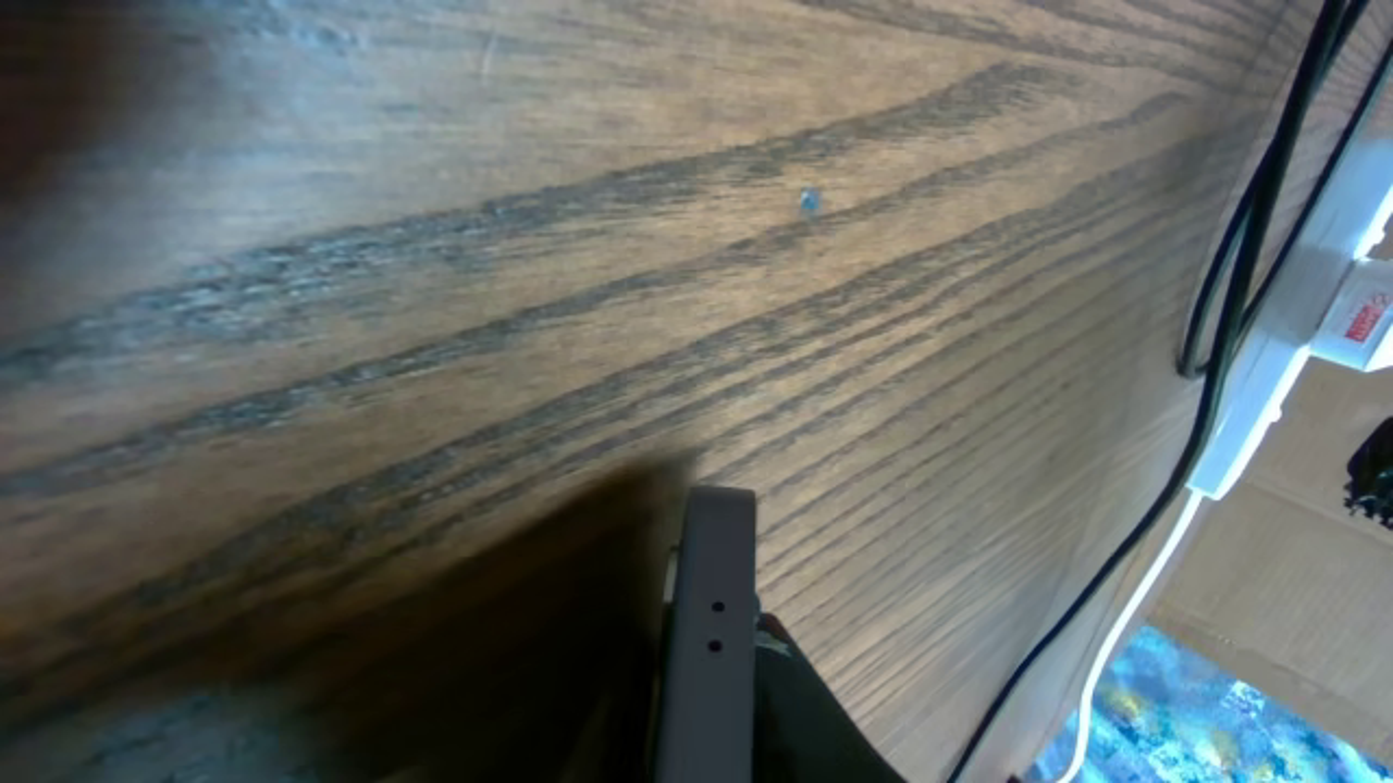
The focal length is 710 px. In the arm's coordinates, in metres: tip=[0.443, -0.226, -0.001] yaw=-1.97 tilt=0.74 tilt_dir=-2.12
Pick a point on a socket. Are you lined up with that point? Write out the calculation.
Socket: pixel (1339, 283)
Going straight down, the gripper lands at: (653, 607)
Gap right in the image ≈ 0.413 m
Gap up in the image ≈ -0.055 m (measured in the arm's xy plane; from this camera angle, the point appears above the landing spot)
Image right, in the arm's axes = (cos(yaw), sin(yaw)) = (cos(-1.97), sin(-1.97)) = (-0.389, -0.921)
Image up, in the arm's axes = (-sin(yaw), cos(yaw)) = (0.921, -0.389)
Move = gap right × image right + gap up × image up = 0.413 × (-0.389, -0.921) + (-0.055) × (0.921, -0.389) = (-0.211, -0.359) m
New position = tip + move = (0.443, -0.226) + (-0.211, -0.359) = (0.232, -0.585) m
Distance to move = √((-0.211)² + (-0.359)²) = 0.416 m
Lined up (within 0.02 m)? 0.416 ≥ 0.02, so no
